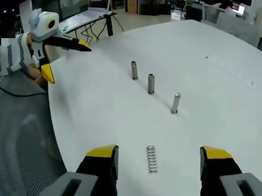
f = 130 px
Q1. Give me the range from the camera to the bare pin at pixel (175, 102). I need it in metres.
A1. Approximately 0.253 metres.

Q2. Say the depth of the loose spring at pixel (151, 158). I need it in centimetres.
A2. Approximately 21.5 centimetres.

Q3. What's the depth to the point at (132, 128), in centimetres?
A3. Approximately 26.3 centimetres.

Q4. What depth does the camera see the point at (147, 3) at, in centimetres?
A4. Approximately 390.1 centimetres.

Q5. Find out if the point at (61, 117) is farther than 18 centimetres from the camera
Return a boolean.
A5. True

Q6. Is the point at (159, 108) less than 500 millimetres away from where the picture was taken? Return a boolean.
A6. True

